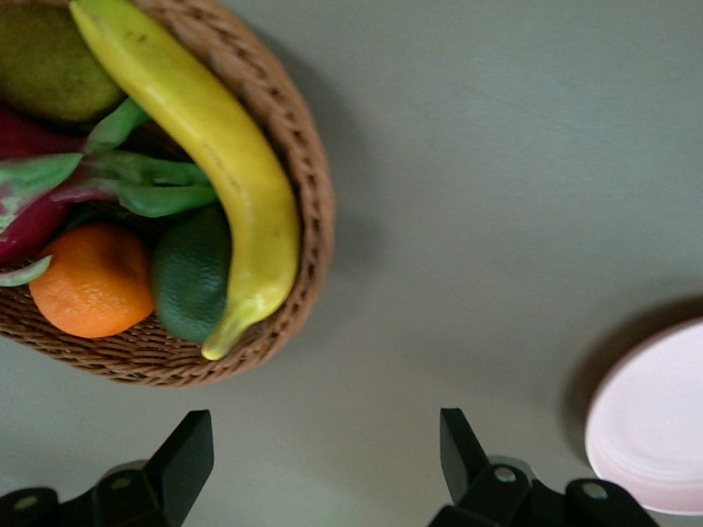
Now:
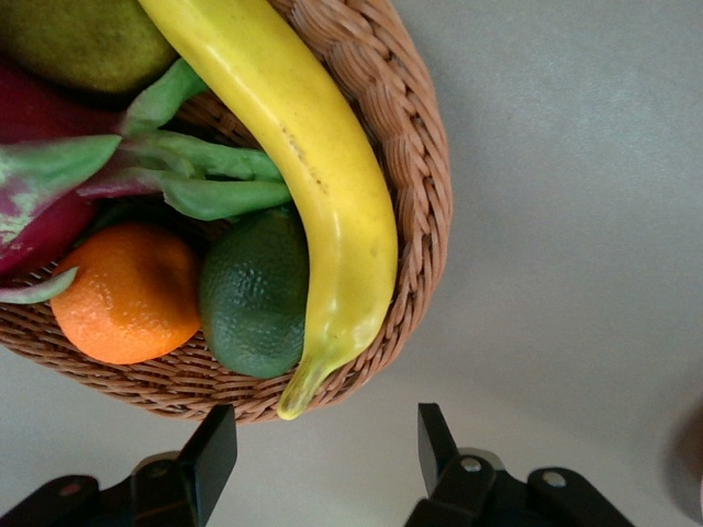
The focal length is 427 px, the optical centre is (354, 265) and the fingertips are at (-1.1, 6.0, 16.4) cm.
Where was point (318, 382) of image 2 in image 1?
[236, 332]
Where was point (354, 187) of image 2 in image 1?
[260, 186]
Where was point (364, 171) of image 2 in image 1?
[268, 175]
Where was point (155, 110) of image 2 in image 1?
[110, 134]
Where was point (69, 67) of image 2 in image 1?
[43, 103]
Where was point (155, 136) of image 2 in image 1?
[112, 154]
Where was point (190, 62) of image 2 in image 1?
[134, 98]
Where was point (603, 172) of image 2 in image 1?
[469, 173]
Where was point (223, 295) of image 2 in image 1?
[166, 273]
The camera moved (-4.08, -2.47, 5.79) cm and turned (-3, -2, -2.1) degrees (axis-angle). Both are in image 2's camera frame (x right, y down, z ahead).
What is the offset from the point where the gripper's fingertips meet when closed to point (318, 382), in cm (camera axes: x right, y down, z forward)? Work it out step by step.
Same point in image 1: (236, 332)
Lens distortion: small
With the camera's turn undone = (236, 332) rotated by (3, 2, 2.1) degrees = (251, 305)
Parallax in y = 305 - 382 = -77 px
Pixels from centre = 305 - 265 = 40 px
Depth = (focal length * move down - pixels from centre * move ahead) / parallax = (427 * (-2.47) - 40 * 5.79) / (-77) = (-1054.69 - 231.6) / (-77) = -1286.29 / (-77) = 16.7 cm
Right of the camera = (x - centre x) * depth / focal length = (318 - 354) * 16.7 / 427 = -1.4 cm
Down from the camera = (y - centre y) * depth / focal length = (382 - 265) * 16.7 / 427 = 4.6 cm
From the fingertips = (right, down, depth) - fingertips = (-1.4, 4.6, 16.7) - (-1.1, 6.0, 16.4) = (-0.3, -1.4, 0.3) cm
Between the fingers? maybe
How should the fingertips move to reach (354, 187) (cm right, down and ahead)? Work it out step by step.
Same point in image 1: (260, 186)
Lens distortion: small
With the camera's turn undone = (260, 186) rotated by (3, 2, 2.1) degrees = (278, 160)
Parallax in x = 278 - 354 = -76 px
Pixels from centre = 278 - 354 = -76 px
Depth = (focal length * move right - pixels from centre * move ahead) / parallax = (427 * (-4.08) - (-76) * 5.79) / (-76) = (-1742.16 - (-440.04)) / (-76) = -1302.12 / (-76) = 17.1 cm
Right of the camera = (x - centre x) * depth / focal length = (354 - 354) * 17.1 / 427 = 0.0 cm
Down from the camera = (y - centre y) * depth / focal length = (187 - 265) * 17.1 / 427 = -3.1 cm
From the fingertips = (right, down, depth) - fingertips = (0.0, -3.1, 17.1) - (-1.1, 6.0, 16.4) = (1.1, -9.1, 0.7) cm
Between the fingers? no
